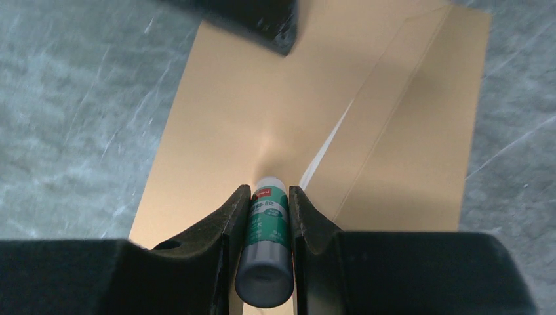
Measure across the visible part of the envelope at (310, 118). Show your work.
Real size ≈ 16.7 cm
Opposite edges: (166, 127), (474, 109)
Size in pixels = sqrt((474 - 166)^2 + (127 - 109)^2) = 309 px
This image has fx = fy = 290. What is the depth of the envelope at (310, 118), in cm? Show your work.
Depth = focal length * real size / size in pixels = 290 * 16.7 / 309 = 15.7 cm
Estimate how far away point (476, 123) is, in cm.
15.0
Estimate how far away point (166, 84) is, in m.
0.155
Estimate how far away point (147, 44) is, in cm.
15.0
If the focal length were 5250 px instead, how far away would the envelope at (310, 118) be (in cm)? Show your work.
Depth = focal length * real size / size in pixels = 5250 * 16.7 / 309 = 283.7 cm
